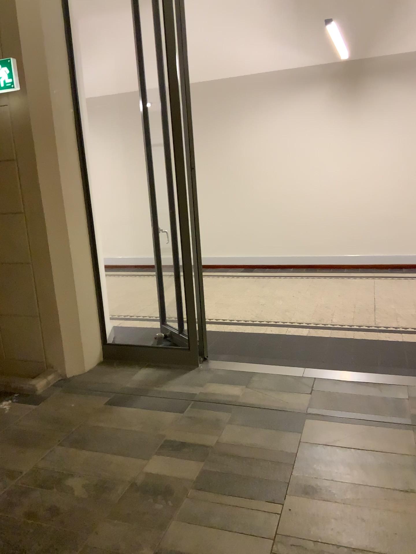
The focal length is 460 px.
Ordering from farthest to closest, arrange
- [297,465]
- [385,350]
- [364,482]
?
[385,350] → [297,465] → [364,482]

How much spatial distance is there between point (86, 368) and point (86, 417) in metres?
0.82

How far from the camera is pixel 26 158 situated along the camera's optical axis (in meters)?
3.42

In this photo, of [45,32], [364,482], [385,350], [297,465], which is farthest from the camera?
[385,350]

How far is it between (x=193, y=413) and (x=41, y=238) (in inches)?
67.5

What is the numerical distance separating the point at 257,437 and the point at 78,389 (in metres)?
1.47

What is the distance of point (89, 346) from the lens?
3.79m

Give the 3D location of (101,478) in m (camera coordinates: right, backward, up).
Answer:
(-0.54, -2.35, -1.06)

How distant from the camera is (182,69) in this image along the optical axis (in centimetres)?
339

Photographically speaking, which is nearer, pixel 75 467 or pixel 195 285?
pixel 75 467

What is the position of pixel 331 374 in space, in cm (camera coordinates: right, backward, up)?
(91, -338, -76)

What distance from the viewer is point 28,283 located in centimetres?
363

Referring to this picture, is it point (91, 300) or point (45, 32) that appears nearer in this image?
point (45, 32)

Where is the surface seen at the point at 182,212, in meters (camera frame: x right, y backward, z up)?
(-0.19, -3.47, 0.44)

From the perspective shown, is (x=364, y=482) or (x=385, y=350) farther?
(x=385, y=350)

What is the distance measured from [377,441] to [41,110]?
10.1ft

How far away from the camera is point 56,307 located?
3.57 meters

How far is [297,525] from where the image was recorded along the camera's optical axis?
6.41 feet

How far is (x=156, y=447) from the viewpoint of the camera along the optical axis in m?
2.60

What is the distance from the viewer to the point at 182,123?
3.41 meters

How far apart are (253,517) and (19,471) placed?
4.17 ft

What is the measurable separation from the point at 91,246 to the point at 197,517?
236cm

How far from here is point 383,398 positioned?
297cm
